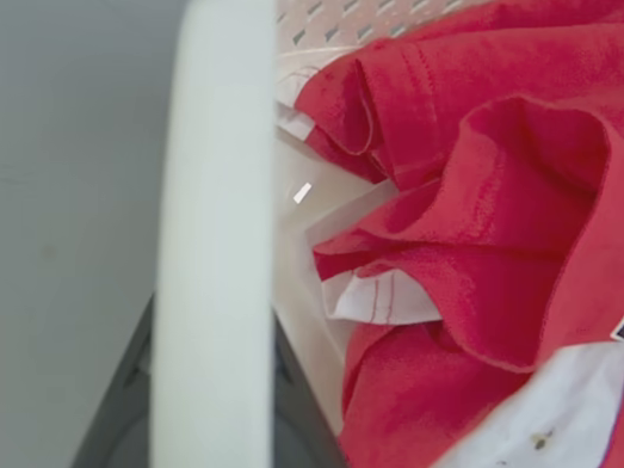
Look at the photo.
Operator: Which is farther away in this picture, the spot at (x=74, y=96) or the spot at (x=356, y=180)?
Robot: spot at (x=74, y=96)
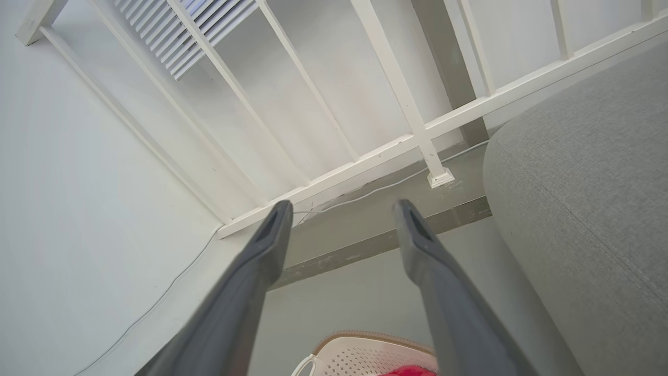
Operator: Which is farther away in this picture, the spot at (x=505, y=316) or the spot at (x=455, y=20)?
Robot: spot at (x=455, y=20)
